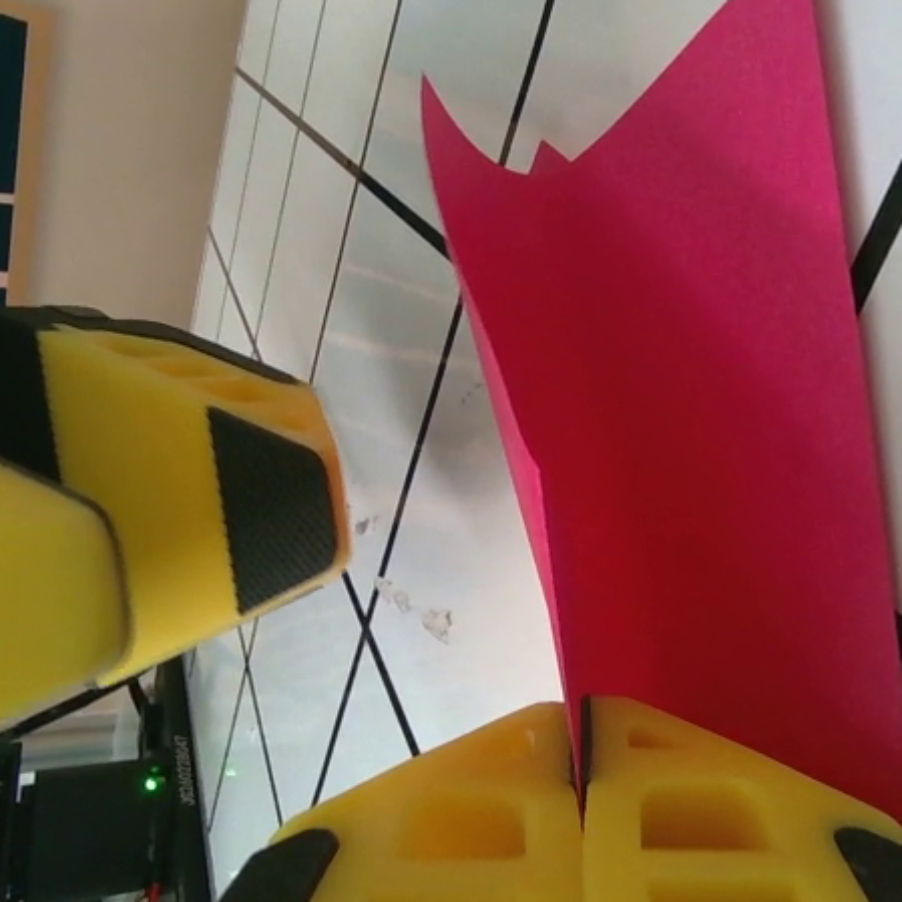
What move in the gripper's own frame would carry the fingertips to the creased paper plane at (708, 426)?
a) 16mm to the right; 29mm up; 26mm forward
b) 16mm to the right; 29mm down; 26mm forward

a

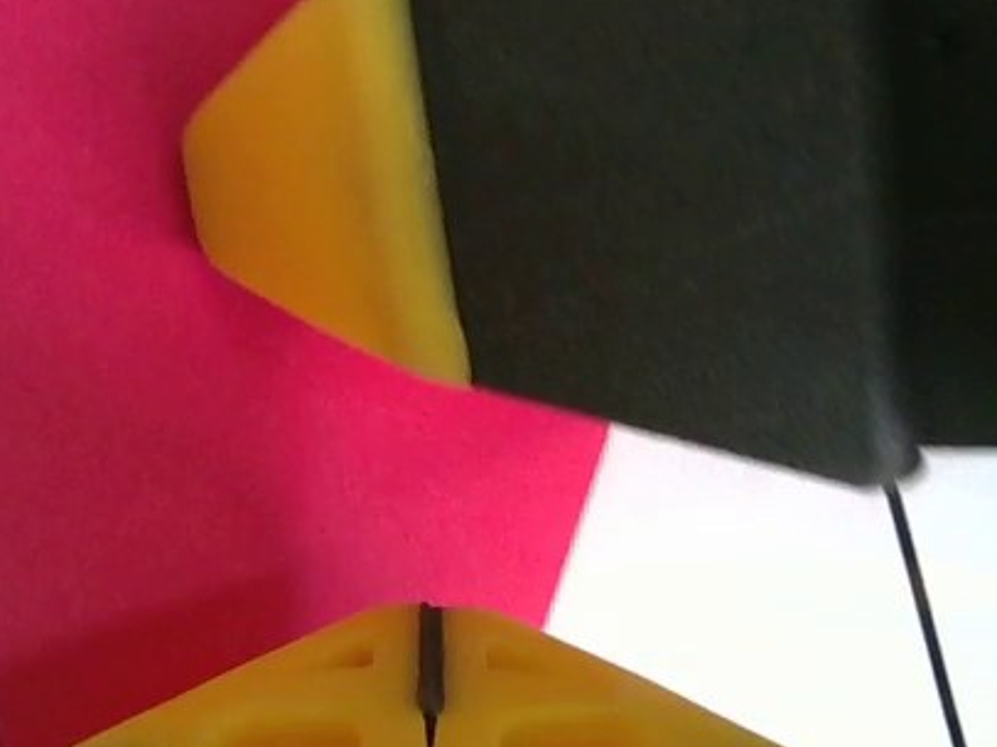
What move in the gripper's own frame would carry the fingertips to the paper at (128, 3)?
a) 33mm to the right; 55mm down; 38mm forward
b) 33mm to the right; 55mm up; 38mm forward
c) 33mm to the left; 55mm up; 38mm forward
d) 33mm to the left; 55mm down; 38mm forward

c

